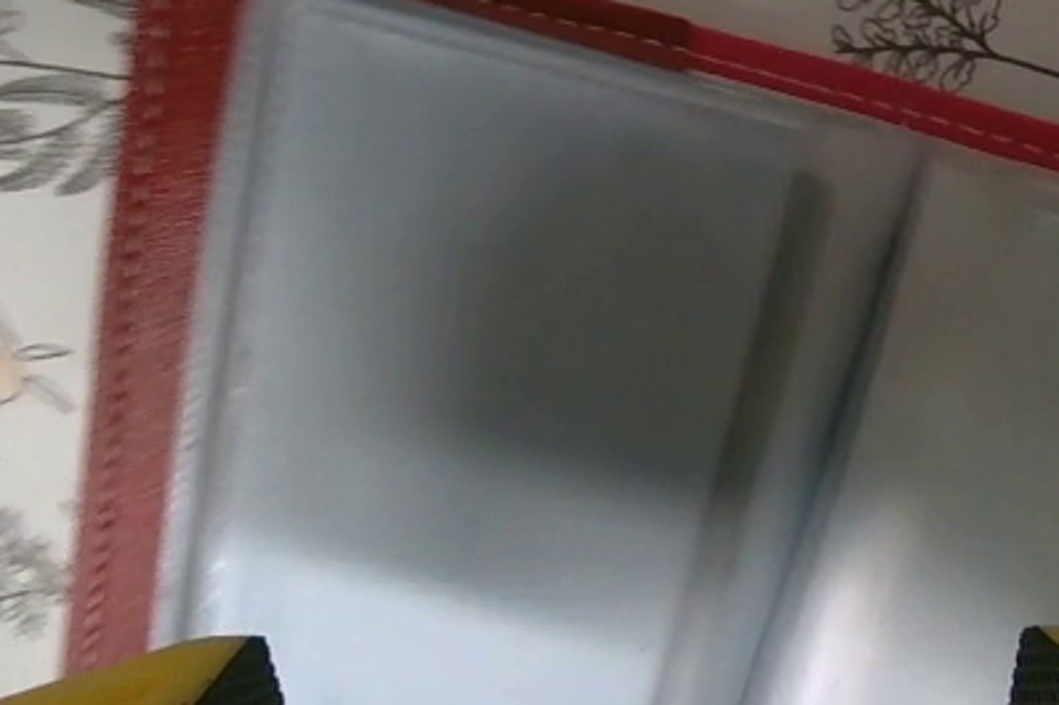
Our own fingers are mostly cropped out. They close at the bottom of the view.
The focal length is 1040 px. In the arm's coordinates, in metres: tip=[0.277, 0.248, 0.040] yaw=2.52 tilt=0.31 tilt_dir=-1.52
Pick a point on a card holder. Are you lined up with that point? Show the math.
Card holder: pixel (549, 472)
Going straight down, the gripper lands at: (678, 591)
Gap right in the image ≈ -0.013 m
Gap up in the image ≈ 0.013 m
Image right, in the arm's axes = (cos(yaw), sin(yaw)) = (cos(2.52), sin(2.52)) = (-0.813, 0.582)
Image up, in the arm's axes = (-sin(yaw), cos(yaw)) = (-0.582, -0.813)
Move = gap right × image right + gap up × image up = -0.013 × (-0.813, 0.582) + 0.013 × (-0.582, -0.813) = (0.003, -0.018) m
Target = tip + move = (0.277, 0.248) + (0.003, -0.018) = (0.280, 0.230) m
Length of the move = √(0.003² + (-0.018)²) = 0.018 m
Lined up (within 0.02 m)? 0.018 < 0.02, so yes
